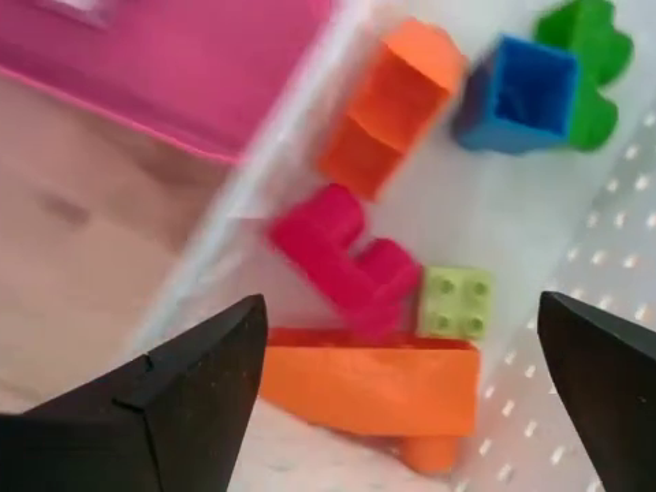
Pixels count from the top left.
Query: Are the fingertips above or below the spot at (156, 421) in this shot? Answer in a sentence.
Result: In the shot, the fingertips are above the spot at (156, 421).
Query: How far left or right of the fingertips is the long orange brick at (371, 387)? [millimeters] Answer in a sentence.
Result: To line the gripper up with the long orange brick at (371, 387), it needs to move 11 mm to the left.
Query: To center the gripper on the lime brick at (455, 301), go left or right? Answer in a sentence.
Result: Horizontally, the lime brick at (455, 301) is offset from the gripper to the right.
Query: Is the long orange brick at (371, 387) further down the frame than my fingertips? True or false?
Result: True.
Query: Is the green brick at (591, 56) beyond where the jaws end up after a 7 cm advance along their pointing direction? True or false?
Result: True.
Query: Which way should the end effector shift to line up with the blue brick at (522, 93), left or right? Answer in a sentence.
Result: Relative to the gripper, the blue brick at (522, 93) is on the right.
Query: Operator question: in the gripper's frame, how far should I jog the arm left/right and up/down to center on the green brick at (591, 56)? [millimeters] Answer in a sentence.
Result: In the gripper frame, pointing the fingers straight at the green brick at (591, 56) calls for a shift of 83 mm to the right and 65 mm up.
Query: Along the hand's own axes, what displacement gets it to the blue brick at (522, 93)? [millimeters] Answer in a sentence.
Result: Measured from the fingertips in the tool frame, the blue brick at (522, 93) lies 54 mm to the right, 50 mm up and 103 mm forward.
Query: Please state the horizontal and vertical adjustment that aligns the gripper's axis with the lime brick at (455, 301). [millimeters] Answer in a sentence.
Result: The in-plane displacement from the gripper axis to the lime brick at (455, 301) amounts to 29 mm to the right and 41 mm down.
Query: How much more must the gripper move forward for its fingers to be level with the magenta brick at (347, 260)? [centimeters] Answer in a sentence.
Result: In the gripper's forward direction, the gap from the tips to the magenta brick at (347, 260) measures 7.5 cm.
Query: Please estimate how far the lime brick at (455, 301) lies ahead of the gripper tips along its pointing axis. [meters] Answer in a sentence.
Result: The lime brick at (455, 301) lies ahead of the gripper tips, along the gripper axis, by 0.089 m.
